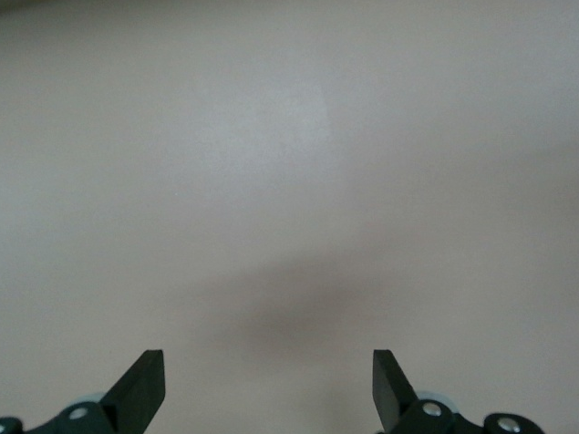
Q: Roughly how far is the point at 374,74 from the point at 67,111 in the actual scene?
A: Roughly 48.9 cm
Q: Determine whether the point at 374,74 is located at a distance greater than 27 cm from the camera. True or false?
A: True
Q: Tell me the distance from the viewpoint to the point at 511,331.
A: Roughly 60.3 cm
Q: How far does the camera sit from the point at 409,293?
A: Roughly 59.4 cm
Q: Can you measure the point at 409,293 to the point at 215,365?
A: Roughly 35.3 cm
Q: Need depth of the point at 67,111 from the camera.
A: Roughly 55.7 cm
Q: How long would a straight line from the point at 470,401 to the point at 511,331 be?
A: Roughly 14.4 cm
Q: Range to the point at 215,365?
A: Roughly 60.0 cm
